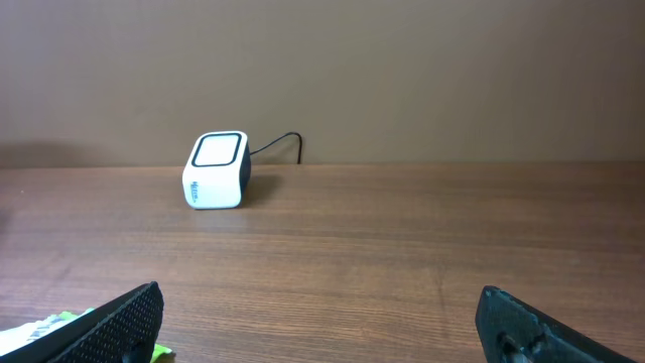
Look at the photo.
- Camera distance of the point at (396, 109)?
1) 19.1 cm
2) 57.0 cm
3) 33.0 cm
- 2) 57.0 cm
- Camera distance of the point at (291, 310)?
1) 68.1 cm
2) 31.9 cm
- 2) 31.9 cm
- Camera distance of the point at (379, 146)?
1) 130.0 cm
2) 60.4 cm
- 2) 60.4 cm
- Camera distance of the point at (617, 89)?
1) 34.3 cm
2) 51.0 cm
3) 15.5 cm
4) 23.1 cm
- 2) 51.0 cm
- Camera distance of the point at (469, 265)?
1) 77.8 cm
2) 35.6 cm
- 2) 35.6 cm
